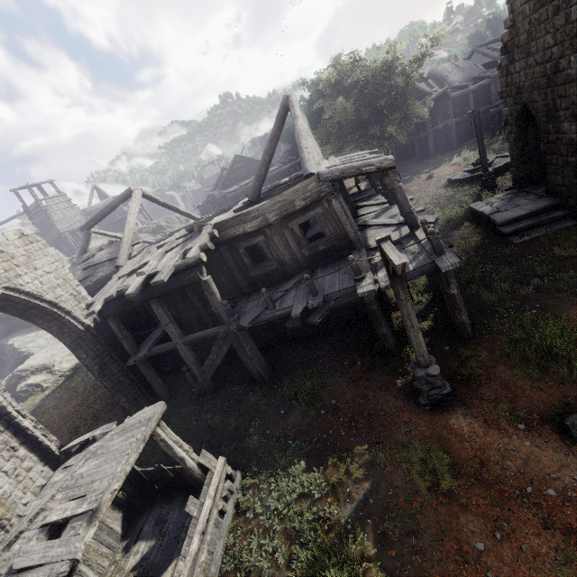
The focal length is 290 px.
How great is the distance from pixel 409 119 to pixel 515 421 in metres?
24.1

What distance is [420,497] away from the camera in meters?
5.94

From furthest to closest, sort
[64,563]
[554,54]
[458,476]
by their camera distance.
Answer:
[554,54] > [458,476] > [64,563]

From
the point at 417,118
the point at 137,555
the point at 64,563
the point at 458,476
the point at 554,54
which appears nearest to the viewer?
the point at 64,563

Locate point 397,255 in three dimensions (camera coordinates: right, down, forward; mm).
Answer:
(1906, -577, 5062)

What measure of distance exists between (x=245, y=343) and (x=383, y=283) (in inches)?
204

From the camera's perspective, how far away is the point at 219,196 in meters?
38.4

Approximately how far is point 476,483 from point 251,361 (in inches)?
281

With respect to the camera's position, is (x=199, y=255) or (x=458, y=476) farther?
(x=199, y=255)

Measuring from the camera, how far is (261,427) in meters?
9.20

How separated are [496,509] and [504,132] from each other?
3160 cm

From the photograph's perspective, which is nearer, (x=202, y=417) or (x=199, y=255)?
(x=199, y=255)

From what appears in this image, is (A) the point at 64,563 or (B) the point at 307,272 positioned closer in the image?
(A) the point at 64,563

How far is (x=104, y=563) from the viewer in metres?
7.22

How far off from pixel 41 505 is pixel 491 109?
124ft

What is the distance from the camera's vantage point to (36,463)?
786 cm

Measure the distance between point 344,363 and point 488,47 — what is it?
43382 mm

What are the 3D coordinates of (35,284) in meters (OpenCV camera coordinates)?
(-8.92, -0.14, 10.18)

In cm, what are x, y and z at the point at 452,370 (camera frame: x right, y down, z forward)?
(468, 236, 825)

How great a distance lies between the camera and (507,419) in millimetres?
6484

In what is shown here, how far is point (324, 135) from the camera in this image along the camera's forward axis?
2397cm

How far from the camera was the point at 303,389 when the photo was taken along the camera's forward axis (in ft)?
31.2

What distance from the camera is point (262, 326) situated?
12.5 meters
